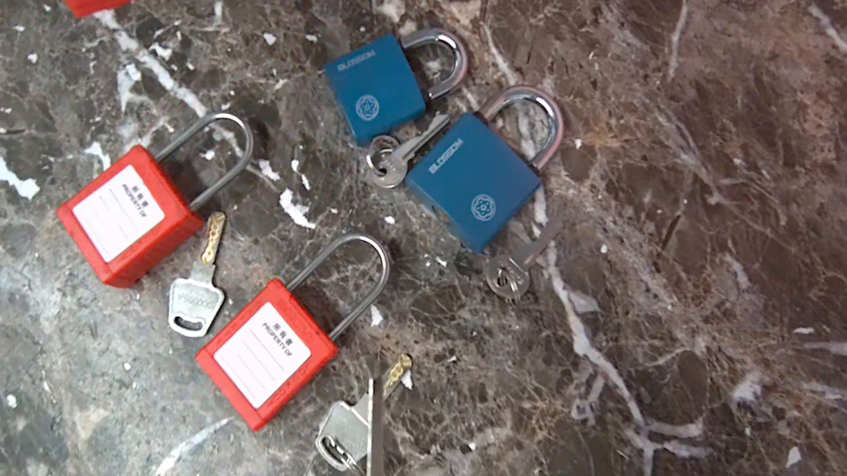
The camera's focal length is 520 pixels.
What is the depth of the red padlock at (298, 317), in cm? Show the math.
Actual size ≈ 3.8 cm
Edge pixels: (268, 286), (335, 355)
Size in the image = √((335 - 268)² + (355 - 286)²) = 96 px
Depth = focal length · actual size / size in the image = 520 · 3.8 / 96 = 20.6 cm
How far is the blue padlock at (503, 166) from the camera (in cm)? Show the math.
Actual size ≈ 4.4 cm
Edge pixels: (456, 123), (533, 194)
Size in the image = √((533 - 456)² + (194 - 123)²) = 105 px
Depth = focal length · actual size / size in the image = 520 · 4.4 / 105 = 21.8 cm
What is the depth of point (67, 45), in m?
0.253
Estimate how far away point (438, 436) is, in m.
0.224
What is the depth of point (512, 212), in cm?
22.2
